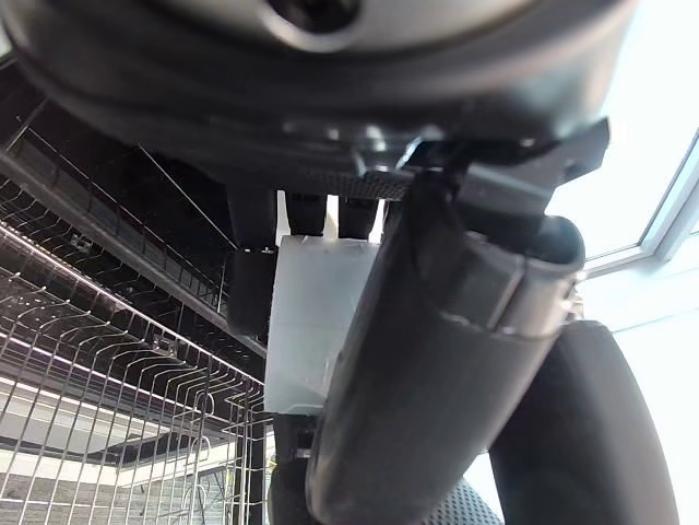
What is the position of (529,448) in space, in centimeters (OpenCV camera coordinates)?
(4.1, 4.2, 8.2)

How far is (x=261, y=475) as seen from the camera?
52.3 cm

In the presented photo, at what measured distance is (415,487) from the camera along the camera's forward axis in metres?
0.069

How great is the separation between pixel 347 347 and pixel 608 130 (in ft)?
0.196

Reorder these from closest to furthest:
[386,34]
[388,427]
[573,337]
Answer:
[386,34], [388,427], [573,337]

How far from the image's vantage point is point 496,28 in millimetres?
39

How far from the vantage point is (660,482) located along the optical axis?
2.80 inches

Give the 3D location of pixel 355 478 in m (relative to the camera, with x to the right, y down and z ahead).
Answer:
(-0.002, 0.043, 0.071)

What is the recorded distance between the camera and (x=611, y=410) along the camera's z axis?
7.5 centimetres

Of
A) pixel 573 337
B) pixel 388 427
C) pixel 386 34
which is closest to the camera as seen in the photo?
pixel 386 34

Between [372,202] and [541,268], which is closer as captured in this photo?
[541,268]

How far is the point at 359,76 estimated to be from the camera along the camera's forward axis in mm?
44

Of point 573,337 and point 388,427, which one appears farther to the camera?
point 573,337

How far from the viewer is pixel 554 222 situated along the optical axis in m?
0.058

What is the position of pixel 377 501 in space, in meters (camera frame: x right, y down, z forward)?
(0.003, 0.049, 0.073)

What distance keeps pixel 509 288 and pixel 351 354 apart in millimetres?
33

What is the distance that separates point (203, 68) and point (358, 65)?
0.020 m

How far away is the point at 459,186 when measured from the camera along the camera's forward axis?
0.052 metres

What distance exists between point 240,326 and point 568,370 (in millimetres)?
105

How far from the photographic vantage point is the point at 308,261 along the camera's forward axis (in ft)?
0.338

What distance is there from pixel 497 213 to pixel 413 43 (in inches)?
1.10

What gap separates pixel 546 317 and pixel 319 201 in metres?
0.085
